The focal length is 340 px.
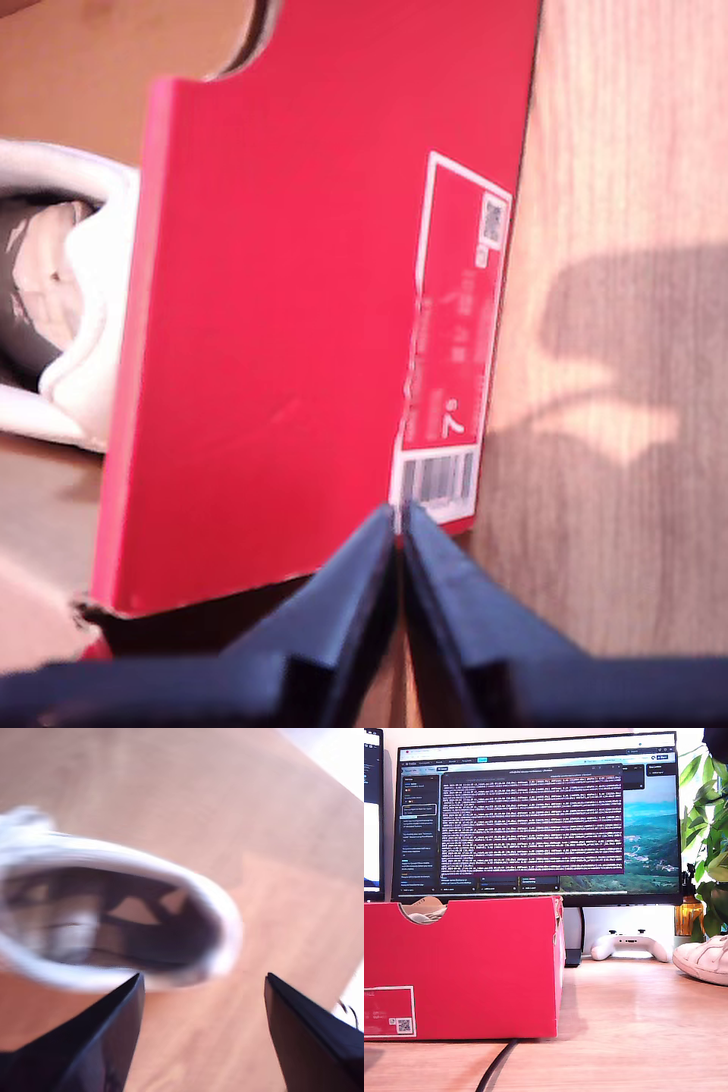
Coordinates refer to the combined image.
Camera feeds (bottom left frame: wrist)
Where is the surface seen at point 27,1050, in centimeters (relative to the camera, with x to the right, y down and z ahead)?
(-3.4, 3.2, 7.9)

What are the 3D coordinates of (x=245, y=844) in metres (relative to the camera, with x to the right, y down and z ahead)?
(0.052, -0.054, 0.279)

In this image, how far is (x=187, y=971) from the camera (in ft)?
0.60

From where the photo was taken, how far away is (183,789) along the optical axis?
0.896 ft

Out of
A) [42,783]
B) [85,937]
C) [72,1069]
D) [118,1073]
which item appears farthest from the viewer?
[42,783]

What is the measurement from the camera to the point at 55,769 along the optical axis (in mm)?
262

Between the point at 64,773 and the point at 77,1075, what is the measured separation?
0.785 feet

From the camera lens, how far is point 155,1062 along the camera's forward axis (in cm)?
26.5

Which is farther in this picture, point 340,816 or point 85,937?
point 340,816

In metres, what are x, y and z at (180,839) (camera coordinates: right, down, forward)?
(-0.001, -0.055, 0.272)

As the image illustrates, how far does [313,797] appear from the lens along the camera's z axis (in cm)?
28.7

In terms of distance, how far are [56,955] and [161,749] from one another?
17.7 cm

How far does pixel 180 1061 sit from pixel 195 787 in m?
0.21

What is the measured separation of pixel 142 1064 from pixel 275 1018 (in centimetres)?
18.0

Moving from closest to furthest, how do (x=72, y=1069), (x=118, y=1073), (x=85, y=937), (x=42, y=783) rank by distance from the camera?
(x=72, y=1069)
(x=118, y=1073)
(x=85, y=937)
(x=42, y=783)

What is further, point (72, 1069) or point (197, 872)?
point (197, 872)

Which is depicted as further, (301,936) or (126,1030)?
(301,936)

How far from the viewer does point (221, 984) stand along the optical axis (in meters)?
0.27

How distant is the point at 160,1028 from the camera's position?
26.6 cm

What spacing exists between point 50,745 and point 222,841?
147 millimetres

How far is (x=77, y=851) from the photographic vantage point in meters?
0.18

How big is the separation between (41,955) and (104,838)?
11.2 centimetres

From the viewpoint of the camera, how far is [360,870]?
0.29 meters
